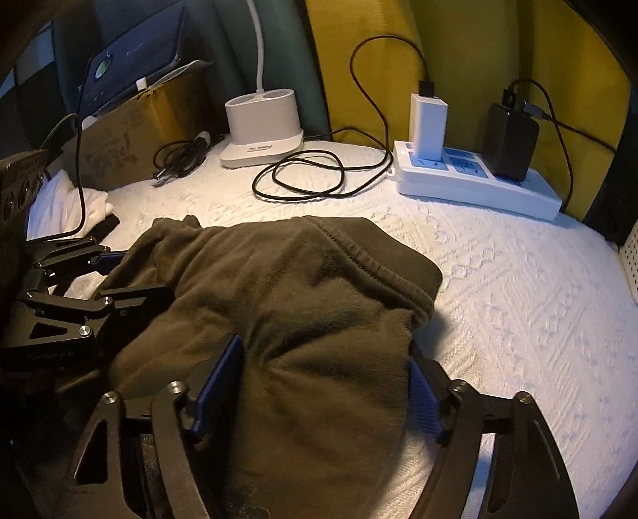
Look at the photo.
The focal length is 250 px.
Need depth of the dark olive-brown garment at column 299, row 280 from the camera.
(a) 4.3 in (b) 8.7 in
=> (a)
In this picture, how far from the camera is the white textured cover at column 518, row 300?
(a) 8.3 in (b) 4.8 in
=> (b)
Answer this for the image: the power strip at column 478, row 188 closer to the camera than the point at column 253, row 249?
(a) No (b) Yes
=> (a)
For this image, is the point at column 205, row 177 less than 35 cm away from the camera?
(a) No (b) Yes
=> (b)
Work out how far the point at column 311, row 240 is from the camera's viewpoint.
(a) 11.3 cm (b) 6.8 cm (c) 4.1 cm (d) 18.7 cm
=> (a)
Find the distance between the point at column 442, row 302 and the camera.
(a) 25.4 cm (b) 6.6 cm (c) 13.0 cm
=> (c)
